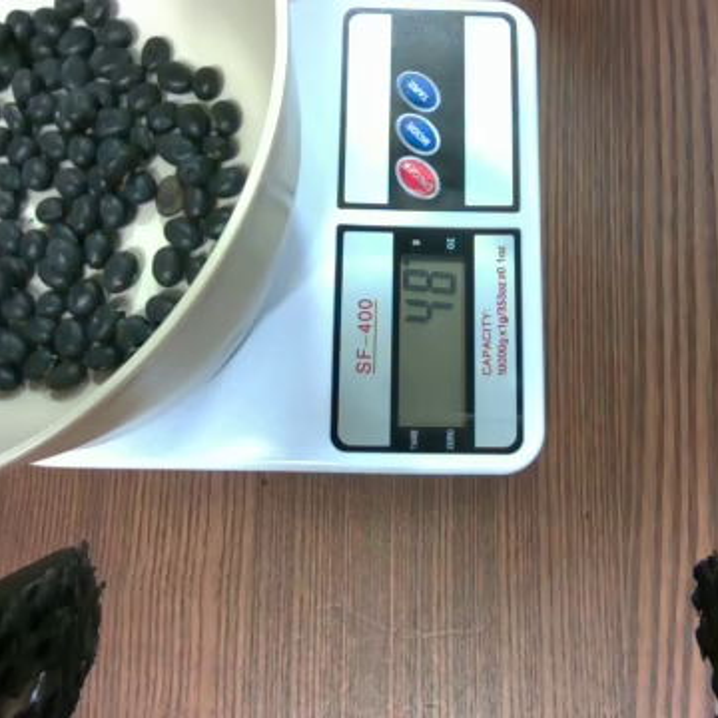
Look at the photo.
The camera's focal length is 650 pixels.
How far forward until the jaws are level with the scale at (379, 379), in millimeters? 99
State the lateral offset of the scale at (379, 379) with respect to the gripper tips. In millimeters, please. Use signs: + is right. -10
How far must I translate sideways so my jaws align with the display at (433, 276), in millimeters? Positive means right. +6
The display at (433, 276) — depth, in millimeters? 196
How far above or below the gripper's pointing line is the display at (433, 276) in the wrist camera image, in millimeters? Count down as positive. -9
